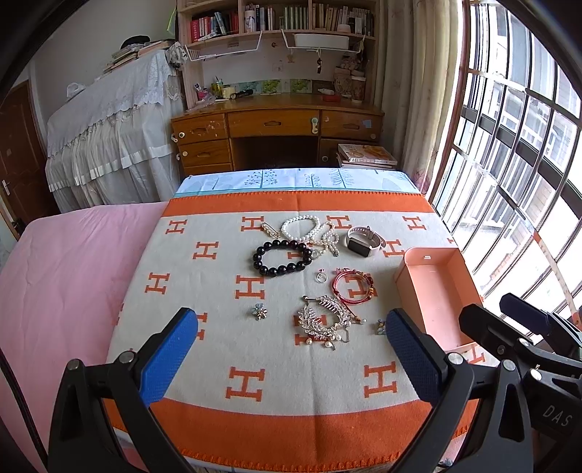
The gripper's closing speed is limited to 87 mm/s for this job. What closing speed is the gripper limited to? The gripper's closing speed is limited to 87 mm/s.
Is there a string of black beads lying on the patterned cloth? Yes, a string of black beads is lying on the cloth.
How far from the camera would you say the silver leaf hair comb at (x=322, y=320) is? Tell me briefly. Approximately 12.0 inches.
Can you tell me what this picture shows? It shows several pieces of jewelry and a pink tray laid out on an orange-and-cream cloth, with black and blue gripper fingers reaching in from the edges.
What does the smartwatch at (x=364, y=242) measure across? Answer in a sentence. It's about 2.4 inches across.
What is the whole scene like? This is a lived-in room with a cloth-covered surface in front, where jewelry and a pink tray are set out. Behind it stand a wooden desk with drawers and shelves of books, and a barred window with pale curtains is on the right. Parts of a black gripper with blue pads frame the view.
